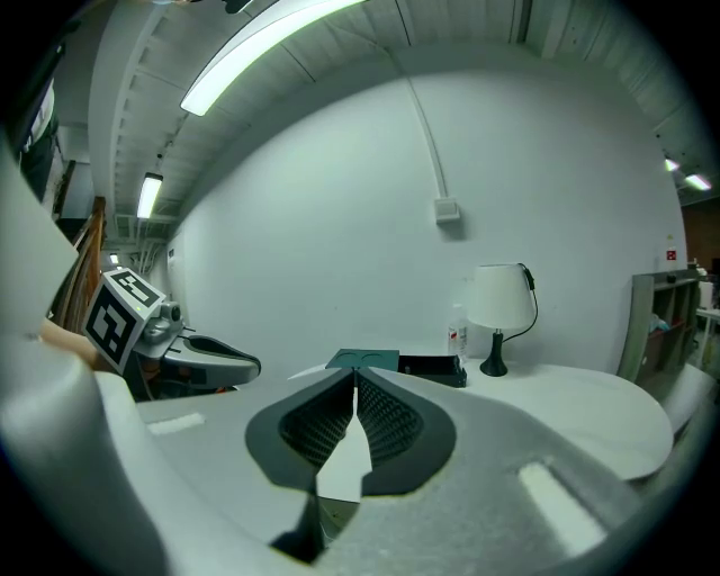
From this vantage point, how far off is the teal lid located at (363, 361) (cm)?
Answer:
about 55.4 centimeters
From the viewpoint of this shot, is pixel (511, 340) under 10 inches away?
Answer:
no
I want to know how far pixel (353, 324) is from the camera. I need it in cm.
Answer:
about 77.3 centimeters
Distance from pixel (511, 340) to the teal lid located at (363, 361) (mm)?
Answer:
about 560 millimeters
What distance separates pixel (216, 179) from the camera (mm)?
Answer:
about 1268 millimeters
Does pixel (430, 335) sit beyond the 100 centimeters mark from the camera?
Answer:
no
